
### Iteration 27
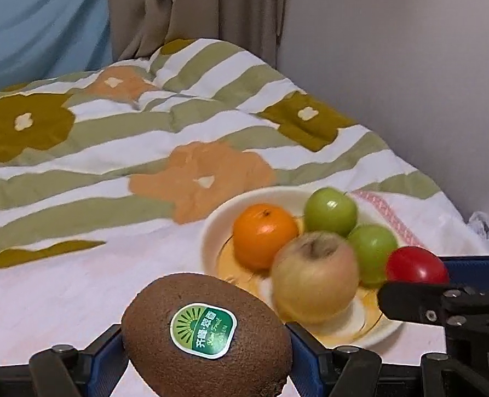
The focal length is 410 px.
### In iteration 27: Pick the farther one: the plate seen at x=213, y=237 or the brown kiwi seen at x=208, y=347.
The plate


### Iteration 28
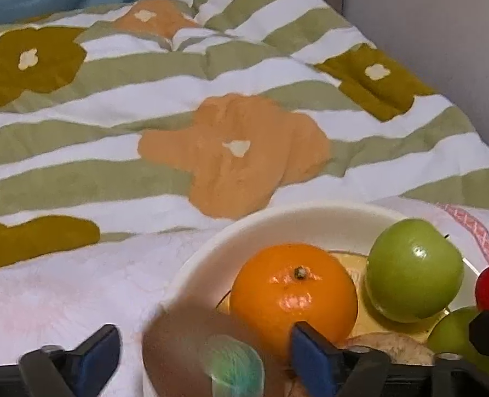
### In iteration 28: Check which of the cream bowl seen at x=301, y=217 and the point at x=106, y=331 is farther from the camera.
The cream bowl seen at x=301, y=217

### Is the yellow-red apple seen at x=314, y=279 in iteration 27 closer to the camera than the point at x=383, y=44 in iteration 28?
Yes

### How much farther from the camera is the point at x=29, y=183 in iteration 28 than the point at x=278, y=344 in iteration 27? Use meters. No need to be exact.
0.39 m

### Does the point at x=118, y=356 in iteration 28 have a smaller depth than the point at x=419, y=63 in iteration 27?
Yes

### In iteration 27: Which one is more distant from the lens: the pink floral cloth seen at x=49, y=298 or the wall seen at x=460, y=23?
The wall

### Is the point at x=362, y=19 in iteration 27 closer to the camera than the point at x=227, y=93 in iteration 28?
No

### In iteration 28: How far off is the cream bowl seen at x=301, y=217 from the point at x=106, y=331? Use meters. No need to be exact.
0.14 m

